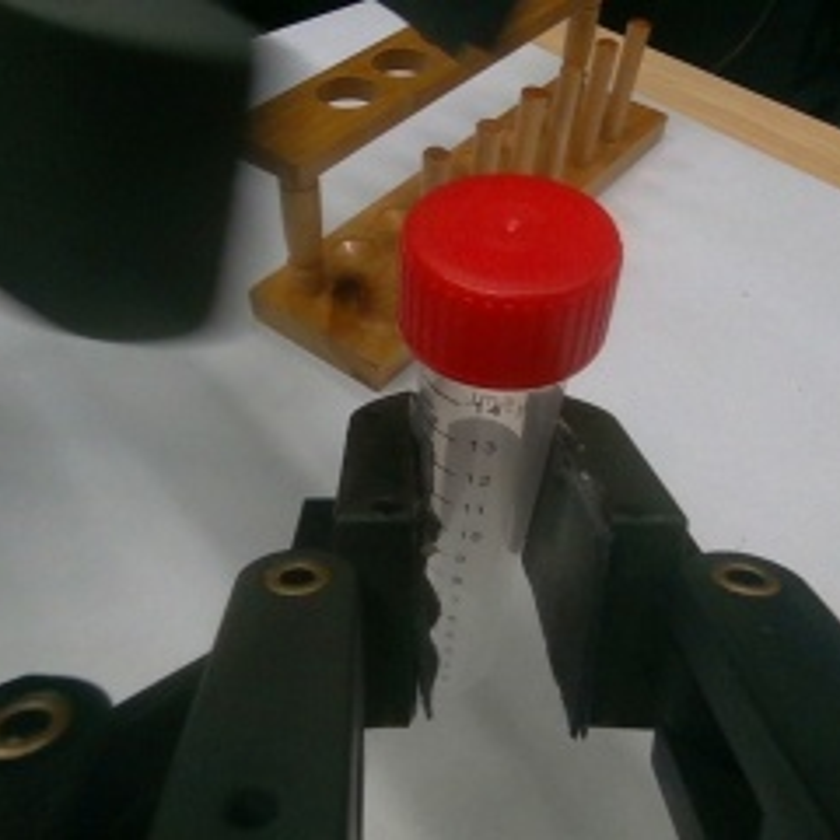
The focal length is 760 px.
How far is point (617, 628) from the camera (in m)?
0.076
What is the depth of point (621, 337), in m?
0.308
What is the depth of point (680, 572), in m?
0.072
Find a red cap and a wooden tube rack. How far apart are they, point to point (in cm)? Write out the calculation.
Red cap: at (512, 253), depth ≈ 5.8 cm
Wooden tube rack: at (579, 131), depth ≈ 35.0 cm
Offset across the image ≈ 14.1 cm
Depth offset = 35.0 - 5.8 = 29.2 cm
Straight-line distance = sqrt(offset across the image^2 + depth offset^2) = sqrt(14.1^2 + 29.2^2) = 32.4 cm
